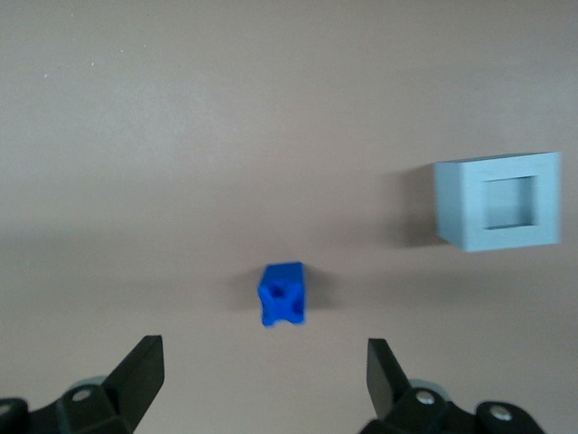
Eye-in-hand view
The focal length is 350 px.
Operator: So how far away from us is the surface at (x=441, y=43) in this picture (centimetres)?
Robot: About 39.1 cm from the camera.
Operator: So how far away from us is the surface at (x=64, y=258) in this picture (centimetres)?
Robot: About 45.0 cm from the camera.
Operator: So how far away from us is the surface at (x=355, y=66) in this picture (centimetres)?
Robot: About 39.9 cm from the camera.
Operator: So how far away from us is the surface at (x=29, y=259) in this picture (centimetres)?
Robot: About 45.2 cm from the camera.
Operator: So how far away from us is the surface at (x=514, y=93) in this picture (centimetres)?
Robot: About 39.7 cm from the camera.
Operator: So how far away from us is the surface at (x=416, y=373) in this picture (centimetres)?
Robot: About 45.8 cm from the camera.
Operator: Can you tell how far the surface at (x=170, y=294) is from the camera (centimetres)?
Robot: The camera is 45.3 cm from the surface at (x=170, y=294).
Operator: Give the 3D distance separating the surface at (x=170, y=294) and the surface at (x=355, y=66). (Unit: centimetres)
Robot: Straight line: 36.3 cm.
